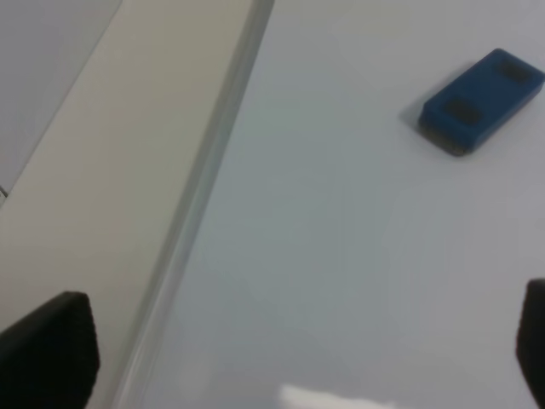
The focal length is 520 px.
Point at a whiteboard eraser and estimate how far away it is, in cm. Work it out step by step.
Pixel: (481, 100)
Edges: (432, 142), (522, 61)
Apparent size = √((522 − 432)² + (142 − 61)²) = 121 px
True size ≈ 10.4 cm
Distance from the camera = focal length × true size ÷ apparent size = 520 × 10.4 ÷ 121 = 44.7 cm
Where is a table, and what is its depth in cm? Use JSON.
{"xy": [103, 169], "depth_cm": 46.7}
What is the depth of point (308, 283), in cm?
39.9
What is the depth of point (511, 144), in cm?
45.3
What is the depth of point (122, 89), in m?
0.515
